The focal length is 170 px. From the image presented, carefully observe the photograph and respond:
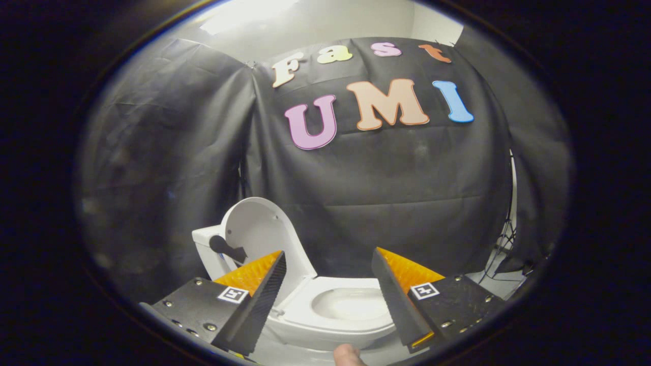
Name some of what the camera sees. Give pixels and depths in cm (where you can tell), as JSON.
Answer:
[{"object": "toilet lid", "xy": [264, 231], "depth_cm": 52.6}, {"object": "tank", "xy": [206, 244], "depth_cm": 30.9}, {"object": "seat", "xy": [305, 315]}, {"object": "bowl", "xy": [351, 304], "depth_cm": 45.9}]

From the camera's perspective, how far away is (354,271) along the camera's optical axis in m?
0.795

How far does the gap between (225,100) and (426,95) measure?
1148mm

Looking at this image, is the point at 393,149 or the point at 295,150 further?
the point at 295,150

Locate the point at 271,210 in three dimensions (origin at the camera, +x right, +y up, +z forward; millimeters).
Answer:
(-218, -89, 591)

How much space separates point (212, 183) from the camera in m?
0.654

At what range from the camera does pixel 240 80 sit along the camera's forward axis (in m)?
0.811

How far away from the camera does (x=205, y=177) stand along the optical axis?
63.1 centimetres

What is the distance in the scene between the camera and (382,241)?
0.740m

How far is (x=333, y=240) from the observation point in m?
0.836

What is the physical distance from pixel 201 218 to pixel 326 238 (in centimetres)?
64.2

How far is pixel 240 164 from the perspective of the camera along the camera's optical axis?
0.860 metres

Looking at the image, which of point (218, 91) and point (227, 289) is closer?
point (227, 289)

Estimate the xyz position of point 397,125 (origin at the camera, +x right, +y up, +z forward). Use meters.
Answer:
(0.319, 0.349, 0.686)

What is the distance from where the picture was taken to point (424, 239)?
660 millimetres

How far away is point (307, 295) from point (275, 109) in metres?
1.138

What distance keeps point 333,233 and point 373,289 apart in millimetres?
417
